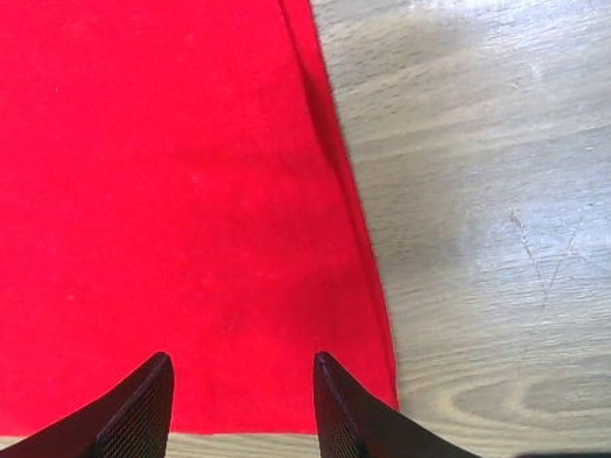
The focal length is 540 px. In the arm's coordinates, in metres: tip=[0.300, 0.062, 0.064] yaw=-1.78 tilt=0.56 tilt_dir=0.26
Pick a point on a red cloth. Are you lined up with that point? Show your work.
Red cloth: at (86, 175)
Going straight down, the gripper lands at: (282, 298)
Error right in the picture ≈ -0.073 m
Error up in the picture ≈ 0.042 m
Picture right, in the arm's axes = (cos(yaw), sin(yaw)) = (cos(-1.78), sin(-1.78)) = (-0.208, -0.978)
Picture up, in the arm's axes = (-sin(yaw), cos(yaw)) = (0.978, -0.208)
Move = error right × picture right + error up × picture up = -0.073 × (-0.208, -0.978) + 0.042 × (0.978, -0.208) = (0.056, 0.063) m
Target = tip + move = (0.300, 0.062) + (0.056, 0.063) = (0.356, 0.125) m
Distance to move = √(0.056² + 0.063²) = 0.084 m
Lined up (within 0.02 m)? 0.084 ≥ 0.02, so no
